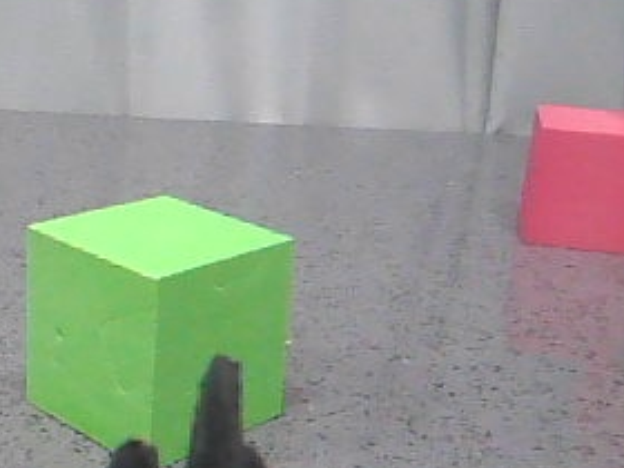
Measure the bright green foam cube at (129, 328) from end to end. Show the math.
Physical size ≈ 8.4 cm
Endpoints: (25, 328), (288, 328)
Size in pixels = 288 − 25 = 263 px
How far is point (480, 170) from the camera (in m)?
0.687
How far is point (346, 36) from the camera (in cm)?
77.4
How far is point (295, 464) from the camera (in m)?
0.331
